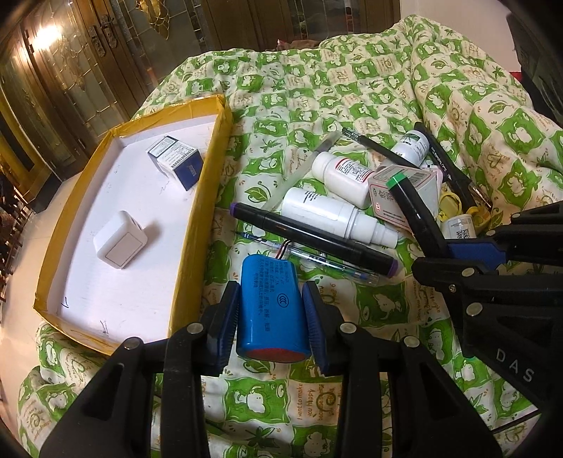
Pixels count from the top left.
pixel of the purple-capped black marker = (316, 239)
yellow-rimmed box pixel = (197, 225)
real distance the small blue-and-white carton located at (176, 158) to point (296, 79) (centimetres) = 26.8
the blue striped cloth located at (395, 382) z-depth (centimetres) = No blue striped cloth visible
